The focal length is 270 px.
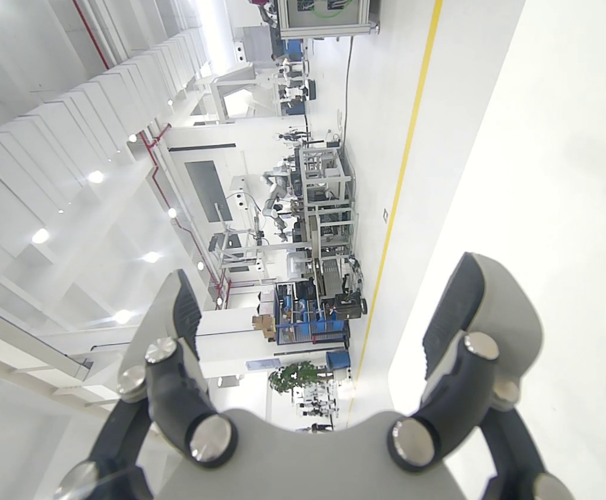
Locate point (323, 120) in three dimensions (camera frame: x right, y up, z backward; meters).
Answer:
(0.468, 2.801, -5.734)

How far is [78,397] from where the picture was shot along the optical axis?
5334mm

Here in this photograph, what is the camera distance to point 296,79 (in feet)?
20.411

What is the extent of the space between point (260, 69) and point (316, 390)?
24.660ft

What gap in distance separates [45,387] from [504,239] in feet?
21.869

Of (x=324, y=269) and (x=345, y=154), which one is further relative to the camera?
(x=324, y=269)

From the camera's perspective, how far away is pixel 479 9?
1.211 metres

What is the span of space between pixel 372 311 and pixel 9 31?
18.730ft

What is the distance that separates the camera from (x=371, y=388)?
4220 millimetres

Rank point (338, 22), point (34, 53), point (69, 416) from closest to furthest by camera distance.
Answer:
point (338, 22) < point (34, 53) < point (69, 416)

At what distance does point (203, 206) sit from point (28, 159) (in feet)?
12.536

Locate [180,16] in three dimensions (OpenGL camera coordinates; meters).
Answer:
(-2.588, 4.977, -5.814)

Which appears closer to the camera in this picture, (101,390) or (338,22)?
(338,22)

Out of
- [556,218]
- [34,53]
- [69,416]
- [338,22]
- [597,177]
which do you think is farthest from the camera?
[69,416]

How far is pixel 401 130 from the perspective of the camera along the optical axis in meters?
2.186

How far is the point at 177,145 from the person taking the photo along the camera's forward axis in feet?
21.107

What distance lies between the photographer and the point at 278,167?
4686 mm

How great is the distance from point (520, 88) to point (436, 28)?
189.7 cm

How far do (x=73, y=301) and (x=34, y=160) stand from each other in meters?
2.512

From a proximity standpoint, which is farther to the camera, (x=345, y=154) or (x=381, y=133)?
(x=345, y=154)

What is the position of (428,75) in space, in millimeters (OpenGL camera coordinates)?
(836, 1155, -1723)

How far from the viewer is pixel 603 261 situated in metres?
0.185

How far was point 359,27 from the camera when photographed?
8.074 ft
